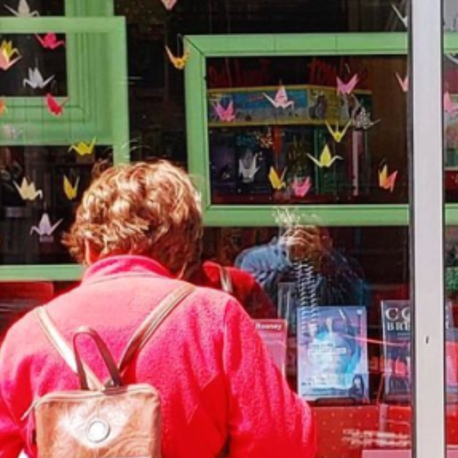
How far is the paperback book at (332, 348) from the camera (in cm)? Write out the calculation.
Edges: (332, 306), (332, 401)
Real size ≈ 26.3 cm
Size in pixels = 401 - 306 = 95 px
Focal length ≈ 1480 px
Distance = focal length · real size / size in pixels = 1480 · 26.3 / 95 = 409.7 cm
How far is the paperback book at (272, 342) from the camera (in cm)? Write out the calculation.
Edges: (258, 319), (284, 375)
Real size ≈ 17.0 cm
Size in pixels = √((284 - 258)² + (375 - 319)²) = 62 px
Distance = focal length · real size / size in pixels = 1480 · 17.0 / 62 = 405.8 cm
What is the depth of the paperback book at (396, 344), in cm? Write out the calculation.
Edges: (395, 299), (398, 401)
Real size ≈ 27.6 cm
Size in pixels = √((398 - 395)² + (401 - 299)²) = 102 px
Distance = focal length · real size / size in pixels = 1480 · 27.6 / 102 = 400.5 cm
